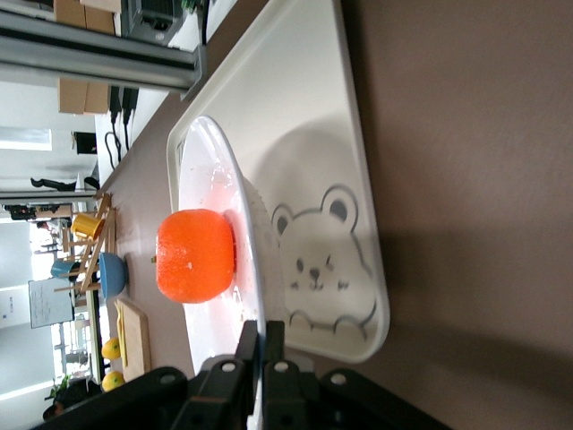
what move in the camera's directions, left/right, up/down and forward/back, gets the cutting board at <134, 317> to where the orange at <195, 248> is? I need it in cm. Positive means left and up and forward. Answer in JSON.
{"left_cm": -30.6, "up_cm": 22.0, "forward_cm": -59.3}
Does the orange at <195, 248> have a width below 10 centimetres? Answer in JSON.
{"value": true}
